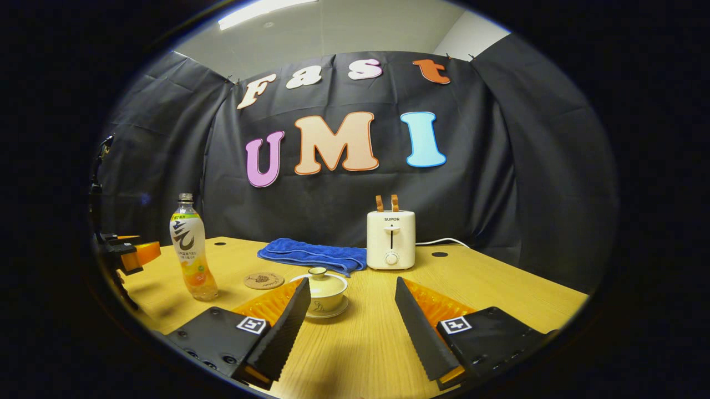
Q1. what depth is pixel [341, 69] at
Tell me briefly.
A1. Somewhere near 795 millimetres.

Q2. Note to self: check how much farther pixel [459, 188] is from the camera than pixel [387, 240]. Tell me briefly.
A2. I'd say 213 millimetres.

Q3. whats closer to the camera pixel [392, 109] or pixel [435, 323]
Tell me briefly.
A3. It looks like pixel [435, 323] is nearer.

